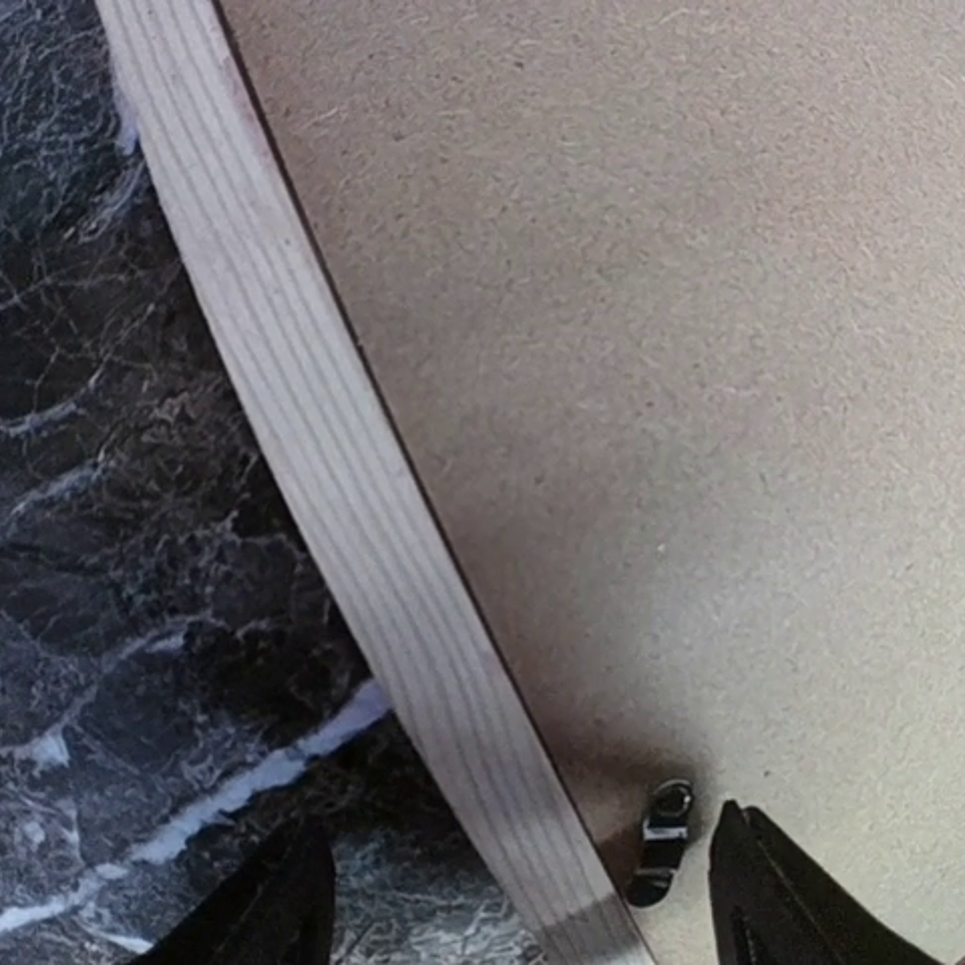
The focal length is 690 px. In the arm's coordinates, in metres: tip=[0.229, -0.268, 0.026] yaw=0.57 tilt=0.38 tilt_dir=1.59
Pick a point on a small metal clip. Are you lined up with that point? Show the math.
Small metal clip: pixel (666, 825)
Spot straight below the gripper: (523, 850)
Offset right in the image ≈ 0.024 m
Offset up in the image ≈ -0.001 m
Image right, in the arm's axes = (cos(yaw), sin(yaw)) = (cos(0.57), sin(0.57)) = (0.842, 0.540)
Image up, in the arm's axes = (-sin(yaw), cos(yaw)) = (-0.540, 0.842)
Move = offset right × image right + offset up × image up = 0.024 × (0.842, 0.540) + (-0.001) × (-0.540, 0.842) = (0.021, 0.012) m
New position = tip + move = (0.229, -0.268) + (0.021, 0.012) = (0.250, -0.256) m
Distance to move = √(0.021² + 0.012²) = 0.024 m
Lined up (within 0.02 m)? 0.024 ≥ 0.02, so no
